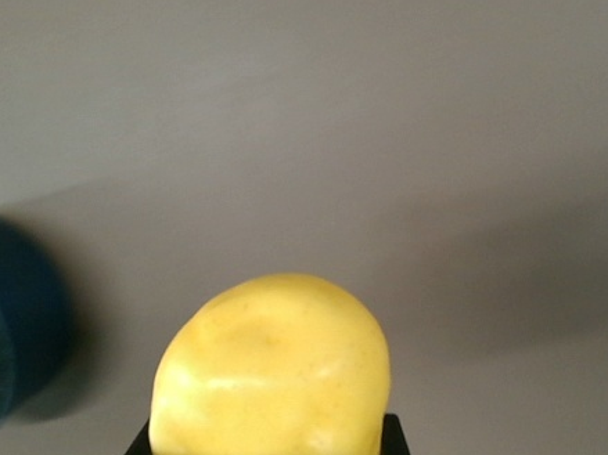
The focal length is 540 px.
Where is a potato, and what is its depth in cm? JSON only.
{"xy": [272, 386], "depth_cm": 13.1}
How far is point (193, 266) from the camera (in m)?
0.40
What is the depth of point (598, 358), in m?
0.36
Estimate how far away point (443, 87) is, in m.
0.34
